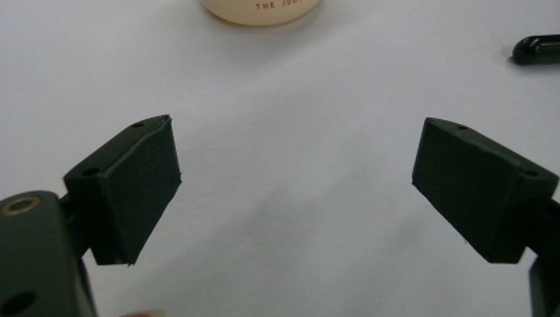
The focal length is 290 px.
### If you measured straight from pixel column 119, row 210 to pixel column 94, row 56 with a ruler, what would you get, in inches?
7.0

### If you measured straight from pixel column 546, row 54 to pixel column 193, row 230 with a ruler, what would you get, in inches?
8.9

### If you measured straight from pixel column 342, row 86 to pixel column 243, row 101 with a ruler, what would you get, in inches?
2.4

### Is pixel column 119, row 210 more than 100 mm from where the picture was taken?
No.

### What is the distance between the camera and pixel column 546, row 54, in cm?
17.2

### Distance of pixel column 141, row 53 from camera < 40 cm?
Yes.

